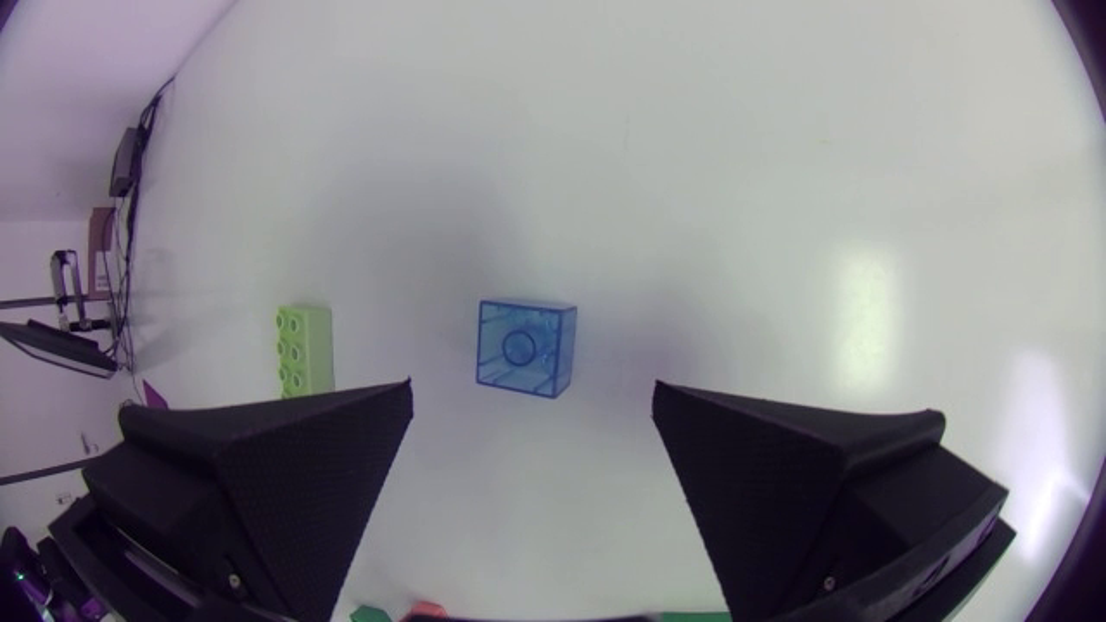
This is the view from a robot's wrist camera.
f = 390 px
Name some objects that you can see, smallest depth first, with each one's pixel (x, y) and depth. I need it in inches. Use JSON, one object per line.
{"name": "blue transparent toy block", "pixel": [527, 348], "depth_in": 5.3}
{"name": "light green toy brick", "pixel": [305, 349], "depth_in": 7.3}

